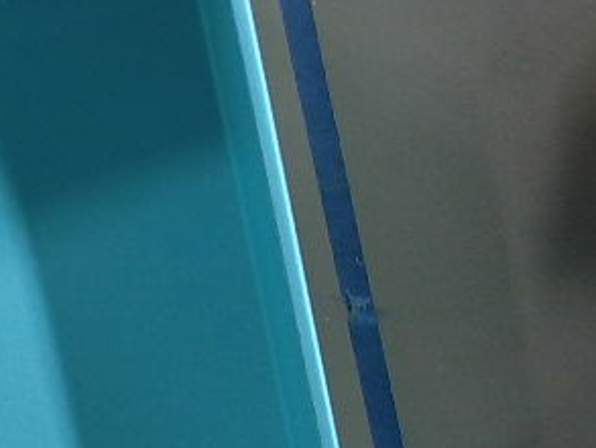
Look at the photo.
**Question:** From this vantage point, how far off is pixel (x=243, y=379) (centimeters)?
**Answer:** About 32.6 centimeters

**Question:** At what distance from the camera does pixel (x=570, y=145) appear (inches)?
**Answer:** About 12.9 inches

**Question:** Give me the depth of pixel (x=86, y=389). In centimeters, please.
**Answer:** About 32.3 centimeters

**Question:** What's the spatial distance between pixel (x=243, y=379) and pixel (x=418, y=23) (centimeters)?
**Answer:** About 13.3 centimeters

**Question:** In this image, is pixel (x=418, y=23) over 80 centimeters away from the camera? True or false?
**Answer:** False

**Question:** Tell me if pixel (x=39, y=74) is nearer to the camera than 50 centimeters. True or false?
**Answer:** True

